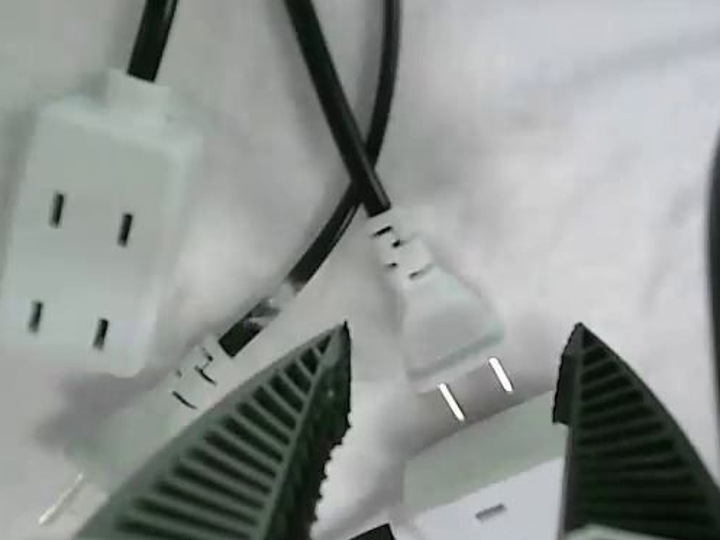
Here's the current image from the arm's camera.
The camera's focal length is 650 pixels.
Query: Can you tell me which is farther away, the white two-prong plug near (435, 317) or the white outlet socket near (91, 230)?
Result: The white two-prong plug
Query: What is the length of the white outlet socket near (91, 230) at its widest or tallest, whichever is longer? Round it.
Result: 6cm
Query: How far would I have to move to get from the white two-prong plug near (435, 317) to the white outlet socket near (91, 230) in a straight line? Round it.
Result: 7cm
